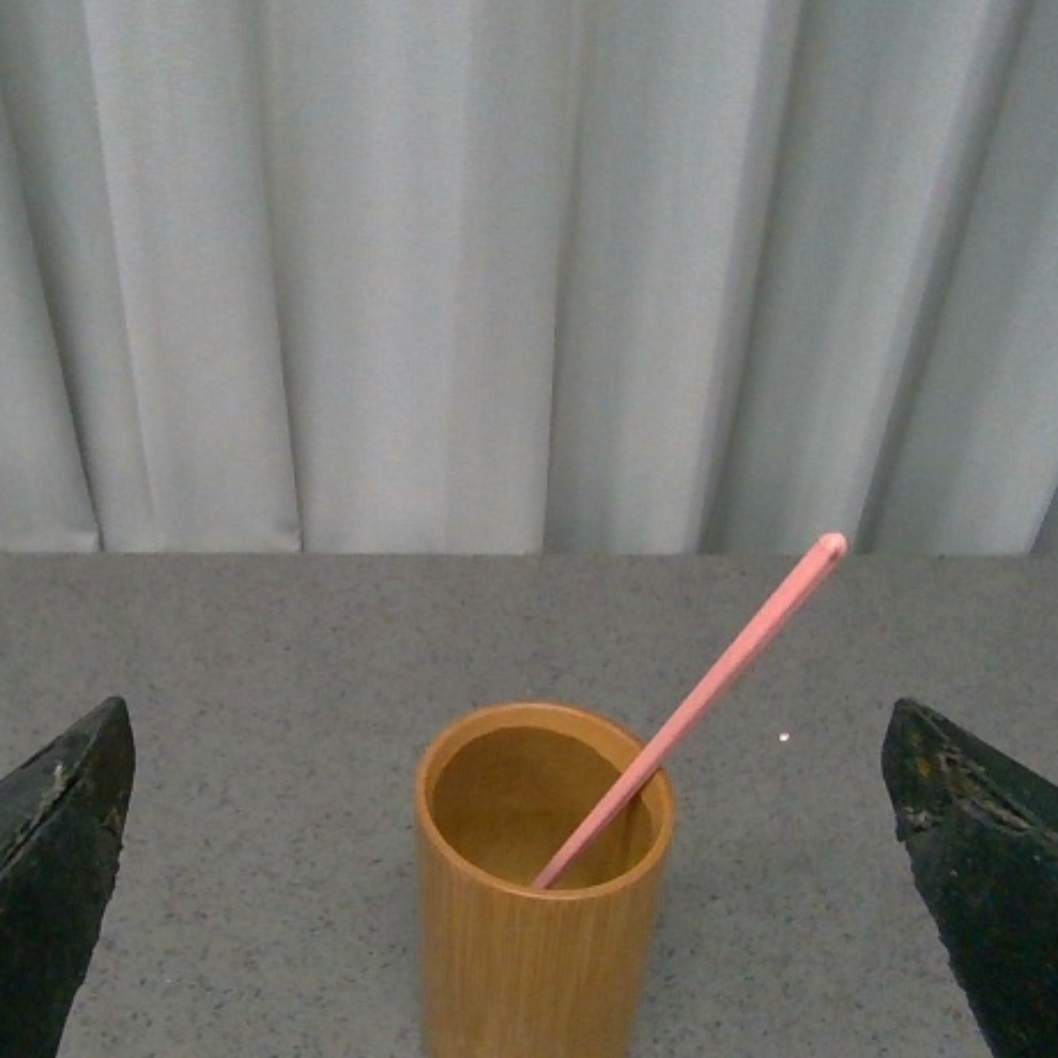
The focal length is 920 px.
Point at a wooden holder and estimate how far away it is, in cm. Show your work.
Position in the image: (534, 971)
Edges: (422, 880), (661, 880)
Span in pixels = 661 − 422 = 239 px
Physical span ≈ 7.1 cm
Depth = focal length × physical span / span in pixels = 920 × 7.1 / 239 = 27.3 cm
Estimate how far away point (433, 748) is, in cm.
30.3
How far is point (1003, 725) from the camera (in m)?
0.495
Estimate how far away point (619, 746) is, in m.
0.309
